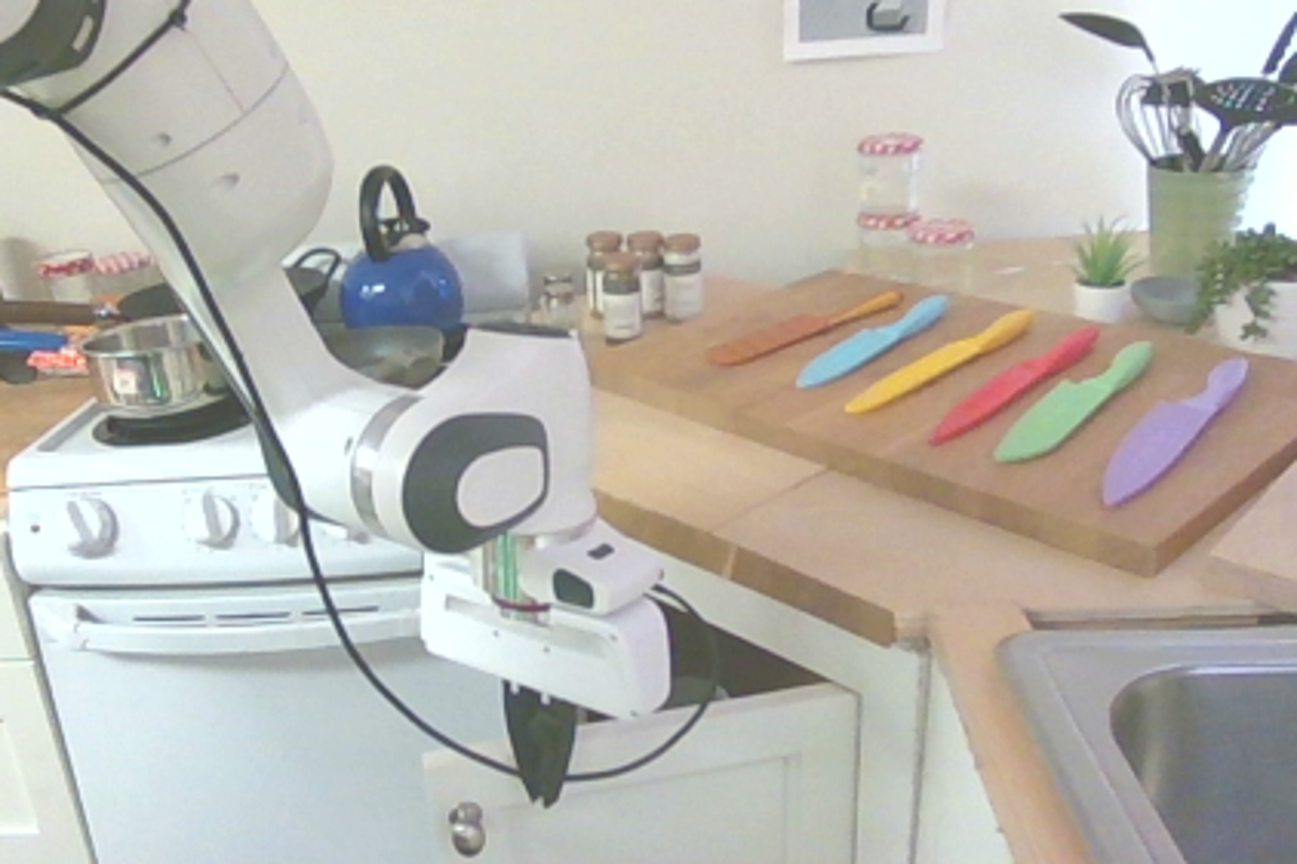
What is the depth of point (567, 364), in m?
0.77
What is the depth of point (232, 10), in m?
0.54
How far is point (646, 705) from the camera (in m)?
0.78
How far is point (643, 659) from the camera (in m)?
0.78
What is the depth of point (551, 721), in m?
0.84
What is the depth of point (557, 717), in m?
0.84
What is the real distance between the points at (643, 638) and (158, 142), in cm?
42.4
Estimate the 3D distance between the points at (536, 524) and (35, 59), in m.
0.43
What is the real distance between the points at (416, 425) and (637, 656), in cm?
20.9
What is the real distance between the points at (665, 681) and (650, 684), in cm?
1.8
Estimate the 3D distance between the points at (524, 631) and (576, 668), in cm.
4.7
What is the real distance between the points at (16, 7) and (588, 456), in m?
0.46
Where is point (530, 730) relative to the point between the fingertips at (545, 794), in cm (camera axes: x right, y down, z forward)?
-1.1, -5.2, -2.2
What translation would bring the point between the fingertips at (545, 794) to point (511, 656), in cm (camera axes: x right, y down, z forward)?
-2.4, -10.8, -3.9
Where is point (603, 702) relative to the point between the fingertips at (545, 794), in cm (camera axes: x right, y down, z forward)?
3.9, -8.5, -8.3
